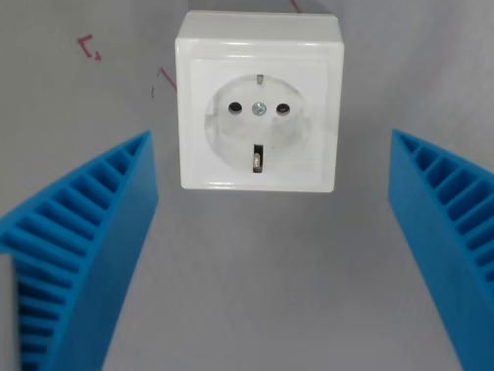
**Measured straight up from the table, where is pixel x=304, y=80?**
roughly 4.7 centimetres

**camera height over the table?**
roughly 24.9 centimetres

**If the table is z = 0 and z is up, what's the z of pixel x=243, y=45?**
roughly 4.7 centimetres

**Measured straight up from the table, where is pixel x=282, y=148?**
roughly 4.1 centimetres

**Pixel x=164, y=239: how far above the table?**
roughly 0.0 centimetres

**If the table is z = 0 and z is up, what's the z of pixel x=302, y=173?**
roughly 4.7 centimetres

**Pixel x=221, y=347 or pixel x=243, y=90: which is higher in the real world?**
pixel x=243, y=90

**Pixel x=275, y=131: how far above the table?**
roughly 3.3 centimetres

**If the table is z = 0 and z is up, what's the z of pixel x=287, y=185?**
roughly 4.8 centimetres

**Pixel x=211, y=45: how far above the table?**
roughly 4.7 centimetres

